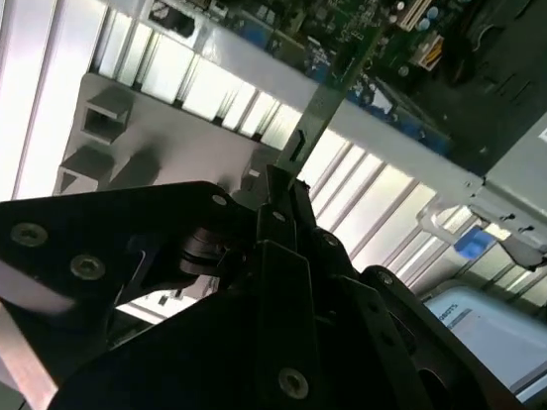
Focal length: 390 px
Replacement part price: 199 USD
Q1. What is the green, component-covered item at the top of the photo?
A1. It is a circuit board.

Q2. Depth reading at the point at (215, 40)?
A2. 176 mm.

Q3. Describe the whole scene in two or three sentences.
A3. A black mechanical gripper with visible bolts reaches up from the bottom of the view, over a pale surface with bright ribbed strips. Behind it is a flat grey piece with raised square blocks, and at the top is part of an open device with a green circuit board. A white and light-blue rounded casing sits at the lower right.

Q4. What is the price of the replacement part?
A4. 199 USD

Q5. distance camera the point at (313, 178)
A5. 398 mm.

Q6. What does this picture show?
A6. It shows a close-up view of a black robotic gripper working near an open piece of electronic equipment.

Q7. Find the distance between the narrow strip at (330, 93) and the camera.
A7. 157 mm.

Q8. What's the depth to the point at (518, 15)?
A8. 254 mm.

